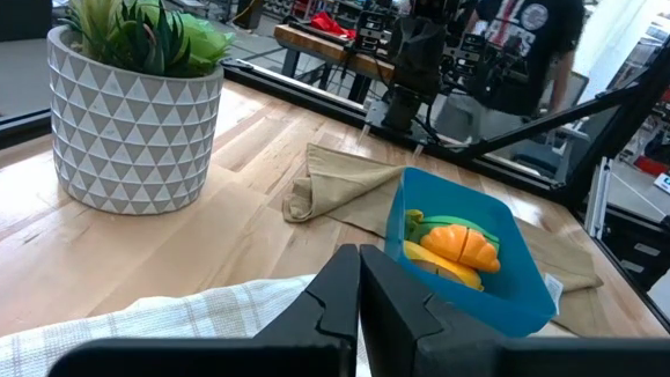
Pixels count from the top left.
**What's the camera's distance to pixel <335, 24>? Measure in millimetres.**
2160

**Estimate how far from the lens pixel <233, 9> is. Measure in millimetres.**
5570

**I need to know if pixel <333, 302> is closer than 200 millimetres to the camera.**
yes

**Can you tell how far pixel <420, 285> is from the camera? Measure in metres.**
0.078

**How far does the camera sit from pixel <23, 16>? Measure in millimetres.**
2804

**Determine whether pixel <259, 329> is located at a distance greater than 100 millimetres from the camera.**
yes

